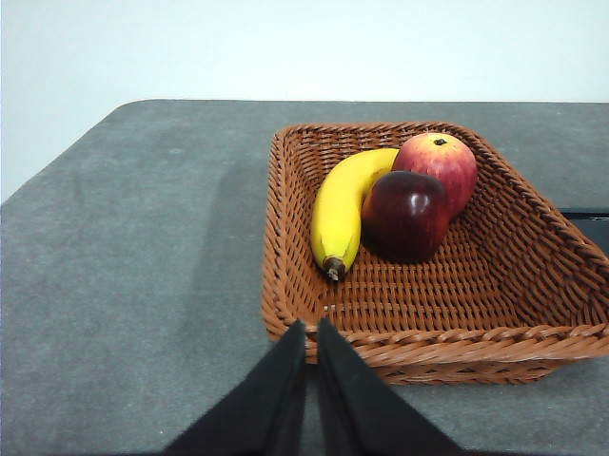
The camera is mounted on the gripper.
How far into the scene is the dark maroon fruit at (404, 215), counting from the camera (centimetres)?
=> It's about 30.1 cm away.
What depth does the camera see the red-orange fruit at (439, 164) at (centimetres)?
=> Close to 33.5 cm.
How much more distant than the banana at (343, 210) is point (207, 119) (centimetres)?
=> Roughly 31.5 cm.
Judging by depth only, is point (495, 384) nearer to the viewer than the wicker basket at (420, 347)? Return a boolean.
=> false
How far is the dark maroon fruit at (404, 215) located from the red-orange fruit at (439, 164) (centimetres)?
=> My estimate is 6.2 cm.
